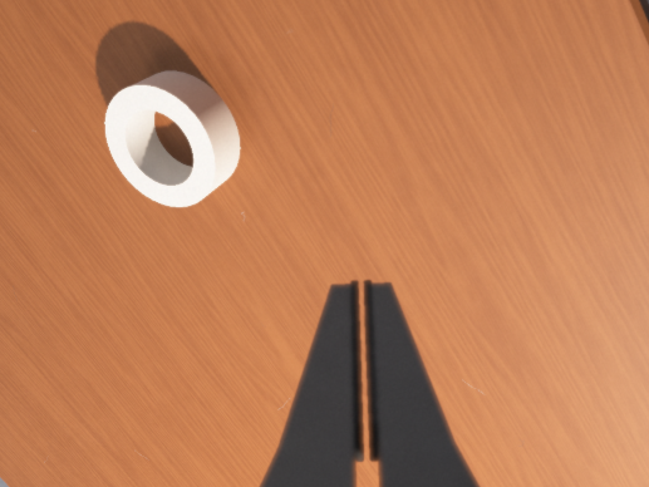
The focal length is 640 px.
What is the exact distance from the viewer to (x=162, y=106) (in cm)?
24.5

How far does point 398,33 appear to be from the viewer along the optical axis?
21.3 centimetres

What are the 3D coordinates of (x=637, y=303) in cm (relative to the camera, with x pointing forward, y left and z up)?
(22.6, -11.3, -2.1)

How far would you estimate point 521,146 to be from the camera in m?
0.215

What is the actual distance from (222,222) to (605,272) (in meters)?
0.161

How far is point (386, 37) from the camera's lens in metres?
0.215

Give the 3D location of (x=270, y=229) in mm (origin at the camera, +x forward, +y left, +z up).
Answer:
(279, 23, 6)

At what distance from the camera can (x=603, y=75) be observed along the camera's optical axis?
0.193 meters

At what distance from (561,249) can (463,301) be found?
47mm

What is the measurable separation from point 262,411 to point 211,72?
184 mm

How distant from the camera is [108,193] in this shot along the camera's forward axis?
30.9 cm

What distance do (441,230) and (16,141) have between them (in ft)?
0.696

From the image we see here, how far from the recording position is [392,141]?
234mm

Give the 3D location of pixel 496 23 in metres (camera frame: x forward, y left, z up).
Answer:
(0.199, -0.054, 0.069)

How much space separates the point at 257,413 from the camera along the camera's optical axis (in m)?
0.349

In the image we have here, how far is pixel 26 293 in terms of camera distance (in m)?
0.380
